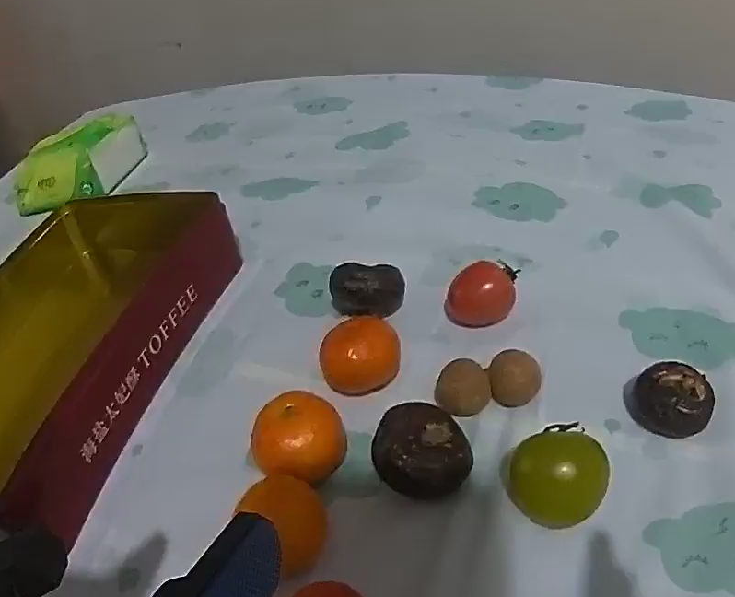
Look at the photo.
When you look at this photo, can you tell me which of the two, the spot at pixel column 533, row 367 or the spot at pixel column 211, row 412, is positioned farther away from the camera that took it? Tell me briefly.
Farther: the spot at pixel column 211, row 412
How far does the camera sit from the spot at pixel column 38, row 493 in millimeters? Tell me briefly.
About 218 millimetres.
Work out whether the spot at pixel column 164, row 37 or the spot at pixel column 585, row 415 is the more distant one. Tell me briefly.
That's the spot at pixel column 164, row 37.
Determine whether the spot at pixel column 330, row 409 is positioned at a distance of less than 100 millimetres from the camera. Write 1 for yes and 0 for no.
0
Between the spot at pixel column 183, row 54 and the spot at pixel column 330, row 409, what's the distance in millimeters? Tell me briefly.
It comes to 1388 millimetres.
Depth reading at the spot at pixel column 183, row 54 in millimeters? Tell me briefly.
1342 millimetres.
